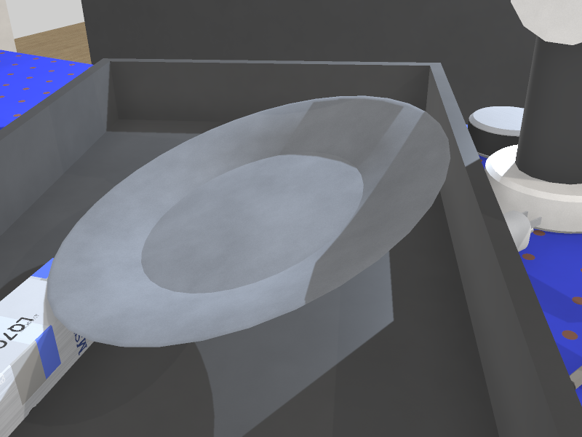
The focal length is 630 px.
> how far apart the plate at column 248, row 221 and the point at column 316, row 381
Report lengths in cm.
11.0cm
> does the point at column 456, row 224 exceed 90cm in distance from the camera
no
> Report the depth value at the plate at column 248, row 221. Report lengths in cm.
40.8cm
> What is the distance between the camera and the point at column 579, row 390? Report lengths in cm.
36.4cm
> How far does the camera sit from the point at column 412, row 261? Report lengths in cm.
48.3cm
